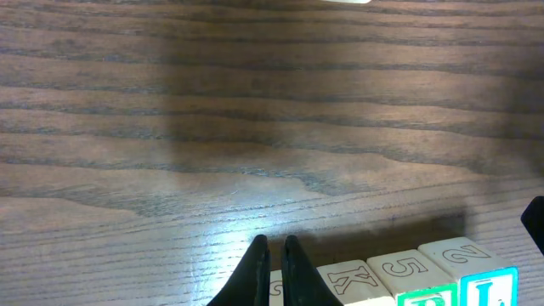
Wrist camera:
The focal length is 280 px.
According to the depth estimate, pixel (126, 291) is 5.3 inches from the camera.
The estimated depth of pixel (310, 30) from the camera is 5.0 inches.
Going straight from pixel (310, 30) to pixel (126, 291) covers 6.0 inches.
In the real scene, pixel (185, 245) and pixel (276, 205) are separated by 1.9 inches, point to point.
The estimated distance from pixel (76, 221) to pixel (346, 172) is 5.1 inches.
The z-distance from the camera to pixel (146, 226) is 5.1 inches.
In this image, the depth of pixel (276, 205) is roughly 5.4 inches.
